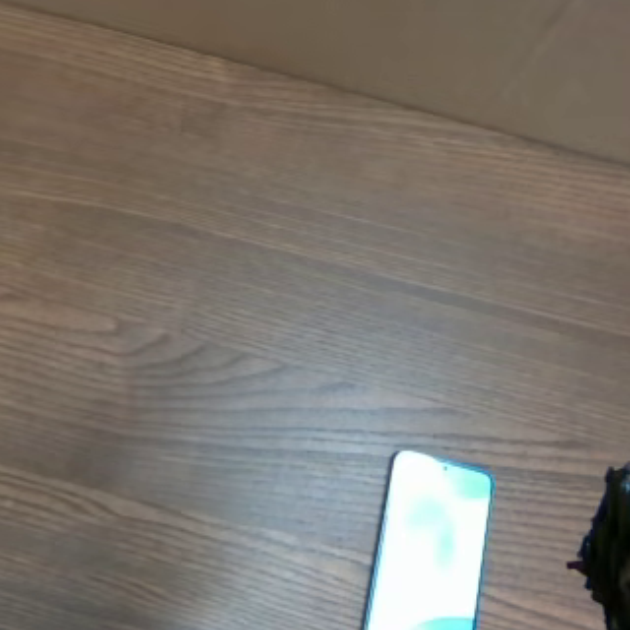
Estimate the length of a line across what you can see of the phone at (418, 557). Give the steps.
True span ≈ 7.9 cm
Opposite edges: (374, 550), (483, 569)
Span in pixels = √((483 − 374)² + (569 − 550)²) = 111 px
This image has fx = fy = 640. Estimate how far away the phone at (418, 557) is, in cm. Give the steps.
Distance from the camera = focal length × true span / span in pixels = 640 × 7.9 / 111 = 45.5 cm
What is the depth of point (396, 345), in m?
0.50
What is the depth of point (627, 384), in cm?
50.9
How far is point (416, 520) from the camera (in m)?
0.46
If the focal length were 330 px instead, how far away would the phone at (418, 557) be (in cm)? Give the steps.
Distance from the camera = focal length × true span / span in pixels = 330 × 7.9 / 111 = 23.5 cm
